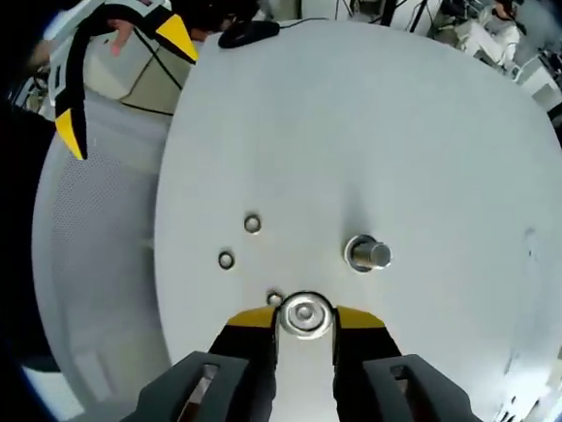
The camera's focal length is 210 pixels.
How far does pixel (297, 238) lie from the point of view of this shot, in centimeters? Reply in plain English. Pixel (297, 238) lies at roughly 19.7 cm from the camera.
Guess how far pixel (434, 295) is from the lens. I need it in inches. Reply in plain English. The distance from the camera to pixel (434, 295) is 6.5 in.
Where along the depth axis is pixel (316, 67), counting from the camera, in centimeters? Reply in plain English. From the viewpoint of this photo, pixel (316, 67) is 23.7 cm away.
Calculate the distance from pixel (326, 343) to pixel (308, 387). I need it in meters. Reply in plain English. The distance from pixel (326, 343) to pixel (308, 387) is 0.063 m.
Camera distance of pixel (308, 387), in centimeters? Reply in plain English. In camera coordinates, pixel (308, 387) has a depth of 16.4 cm.
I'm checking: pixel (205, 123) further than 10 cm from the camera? yes
